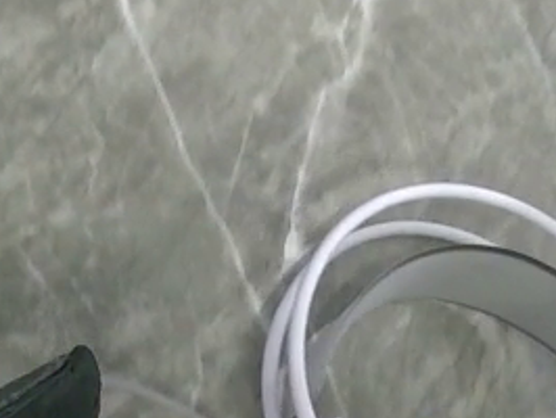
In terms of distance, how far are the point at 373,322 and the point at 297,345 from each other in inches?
2.92

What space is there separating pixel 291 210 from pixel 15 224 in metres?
0.113

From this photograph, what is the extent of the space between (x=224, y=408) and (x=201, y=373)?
17 mm

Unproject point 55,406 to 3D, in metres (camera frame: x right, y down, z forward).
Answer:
(-0.034, 0.030, 0.127)

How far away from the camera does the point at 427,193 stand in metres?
0.389

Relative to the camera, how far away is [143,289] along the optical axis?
317 millimetres

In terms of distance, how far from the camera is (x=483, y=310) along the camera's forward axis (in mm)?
389

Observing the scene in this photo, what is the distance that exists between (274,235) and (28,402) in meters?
0.235

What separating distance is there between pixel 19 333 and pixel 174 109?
10.9cm

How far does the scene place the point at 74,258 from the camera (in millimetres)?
308

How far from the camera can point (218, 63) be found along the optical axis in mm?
358

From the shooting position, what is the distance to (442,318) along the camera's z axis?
0.379 m

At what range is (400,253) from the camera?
0.378m

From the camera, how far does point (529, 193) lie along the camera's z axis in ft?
1.401

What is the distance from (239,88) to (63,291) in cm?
11.6

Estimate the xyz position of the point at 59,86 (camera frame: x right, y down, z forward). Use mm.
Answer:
(-82, -45, 323)

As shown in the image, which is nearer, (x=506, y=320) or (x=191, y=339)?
(x=191, y=339)

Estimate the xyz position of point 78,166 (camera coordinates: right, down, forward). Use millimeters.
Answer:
(-74, -15, 318)

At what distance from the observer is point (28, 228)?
0.304 metres
